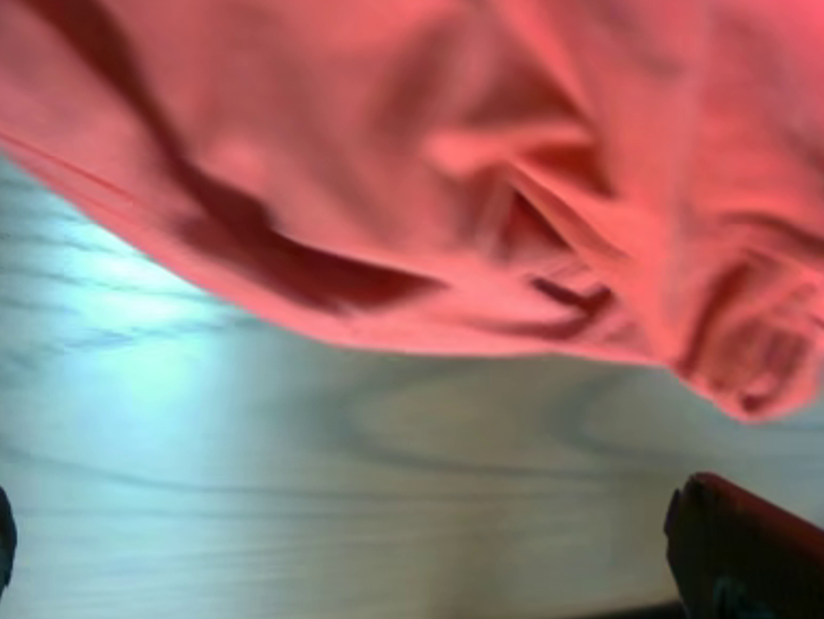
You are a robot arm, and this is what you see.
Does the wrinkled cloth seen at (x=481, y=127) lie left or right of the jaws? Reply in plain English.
The lateral correction needed for the wrinkled cloth is to the right.
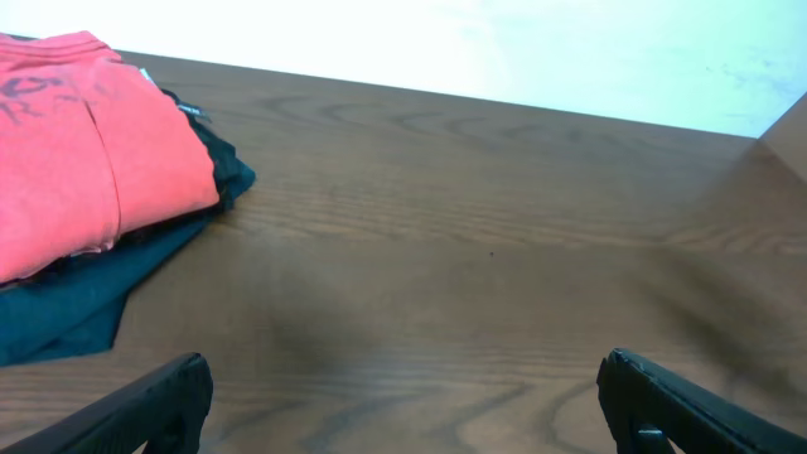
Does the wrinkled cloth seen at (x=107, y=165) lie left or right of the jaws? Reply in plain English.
The lateral correction needed for the wrinkled cloth seen at (x=107, y=165) is to the left.
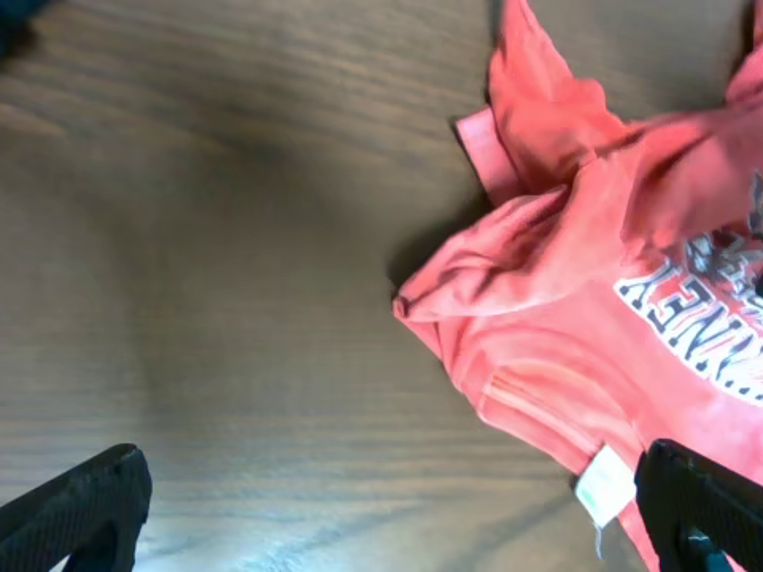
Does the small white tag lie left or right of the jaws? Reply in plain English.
The lateral correction needed for the small white tag is to the right.
